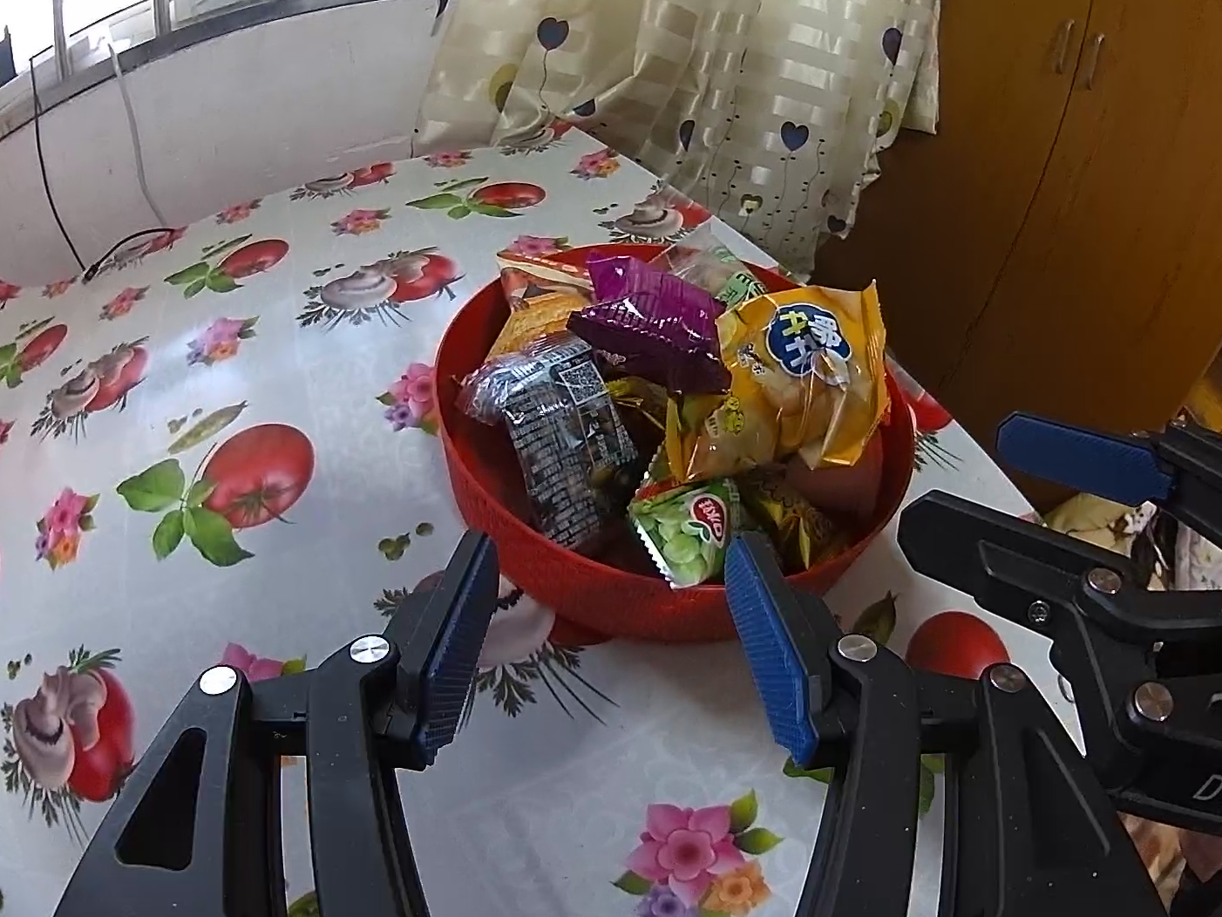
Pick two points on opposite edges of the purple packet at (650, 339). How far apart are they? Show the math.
True size ≈ 4.0 cm
Edge pixels: (635, 375), (678, 278)
Apparent size = √((678 - 635)² + (375 - 278)²) = 106 px
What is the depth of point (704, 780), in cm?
15.5
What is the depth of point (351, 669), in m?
0.070
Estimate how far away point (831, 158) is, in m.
0.754
